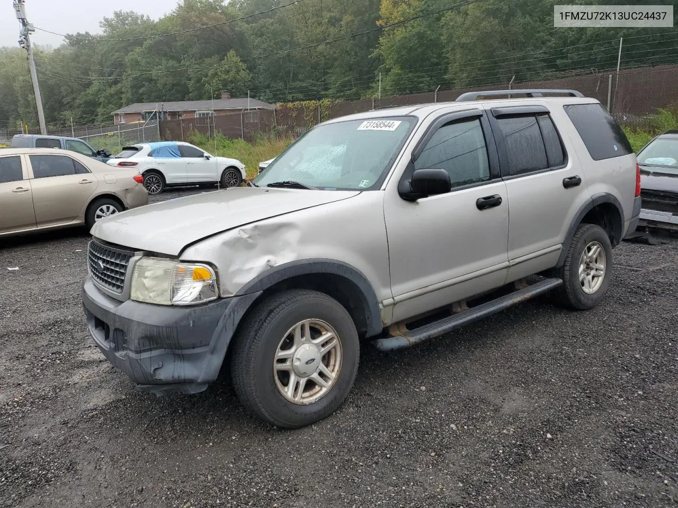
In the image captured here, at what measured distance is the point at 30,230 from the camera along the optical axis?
27.5 feet

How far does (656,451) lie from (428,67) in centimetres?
4964

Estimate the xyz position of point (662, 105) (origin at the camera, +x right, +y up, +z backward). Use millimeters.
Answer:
(9432, 4326, -15531)

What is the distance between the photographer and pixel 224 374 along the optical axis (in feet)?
12.7

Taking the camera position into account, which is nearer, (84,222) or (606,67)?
(84,222)

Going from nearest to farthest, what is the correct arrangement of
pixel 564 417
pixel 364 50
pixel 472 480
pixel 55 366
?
pixel 472 480 < pixel 564 417 < pixel 55 366 < pixel 364 50

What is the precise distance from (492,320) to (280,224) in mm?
2634

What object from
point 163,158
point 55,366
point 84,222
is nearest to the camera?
point 55,366

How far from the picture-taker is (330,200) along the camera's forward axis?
3232mm

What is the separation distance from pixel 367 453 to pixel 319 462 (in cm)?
26

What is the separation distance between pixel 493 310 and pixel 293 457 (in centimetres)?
190

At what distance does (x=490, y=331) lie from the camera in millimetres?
4543

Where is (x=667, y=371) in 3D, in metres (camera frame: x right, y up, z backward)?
(2.27, -0.82, -3.69)

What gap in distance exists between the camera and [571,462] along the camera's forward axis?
2.73m

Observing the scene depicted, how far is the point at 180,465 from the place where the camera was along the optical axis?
2.82m

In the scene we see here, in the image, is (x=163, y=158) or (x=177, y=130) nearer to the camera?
(x=163, y=158)

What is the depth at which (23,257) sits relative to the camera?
7863 millimetres

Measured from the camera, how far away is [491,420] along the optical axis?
3.14 metres

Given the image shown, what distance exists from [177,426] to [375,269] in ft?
5.00

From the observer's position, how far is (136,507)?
251cm

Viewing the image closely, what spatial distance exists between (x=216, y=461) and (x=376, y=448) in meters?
0.86

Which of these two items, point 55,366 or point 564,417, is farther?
point 55,366

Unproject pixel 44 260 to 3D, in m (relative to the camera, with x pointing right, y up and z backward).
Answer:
(-4.24, -0.10, -7.68)
